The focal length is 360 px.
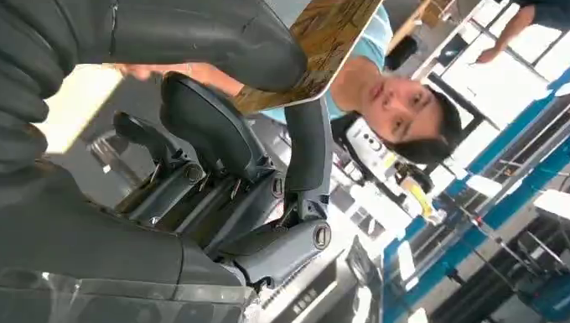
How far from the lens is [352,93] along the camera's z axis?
824 millimetres

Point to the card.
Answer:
(334, 27)

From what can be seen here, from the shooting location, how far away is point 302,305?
7.742 metres

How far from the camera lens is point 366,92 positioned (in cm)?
79.2

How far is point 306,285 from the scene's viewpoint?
25.309 ft

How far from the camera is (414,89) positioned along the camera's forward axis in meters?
0.750

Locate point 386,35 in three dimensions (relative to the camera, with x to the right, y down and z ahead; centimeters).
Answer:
(23.9, -29.8, 84.2)

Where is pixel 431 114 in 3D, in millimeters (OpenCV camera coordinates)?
(304, -98, 738)

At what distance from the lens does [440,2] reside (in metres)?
2.392

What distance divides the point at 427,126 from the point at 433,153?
0.203 feet

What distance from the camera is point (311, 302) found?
25.178ft

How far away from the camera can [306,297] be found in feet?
25.307
